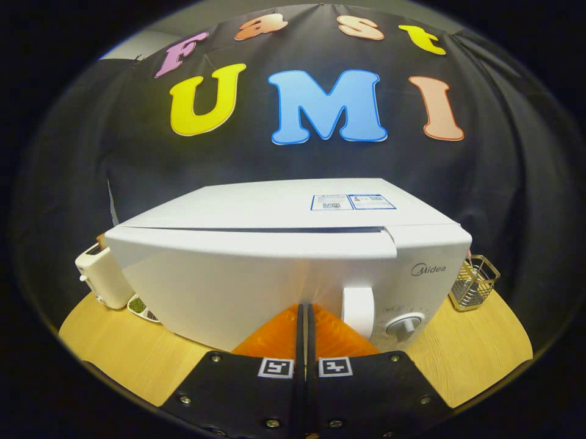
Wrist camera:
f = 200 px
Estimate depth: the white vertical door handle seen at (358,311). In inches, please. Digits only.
4.4
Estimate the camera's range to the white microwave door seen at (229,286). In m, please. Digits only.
0.145
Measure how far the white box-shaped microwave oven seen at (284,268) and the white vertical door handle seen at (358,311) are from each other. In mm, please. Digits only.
59
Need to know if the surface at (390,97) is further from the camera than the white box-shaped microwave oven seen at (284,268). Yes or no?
yes
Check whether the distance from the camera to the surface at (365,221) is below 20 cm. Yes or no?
yes
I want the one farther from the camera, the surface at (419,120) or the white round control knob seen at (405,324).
surface at (419,120)
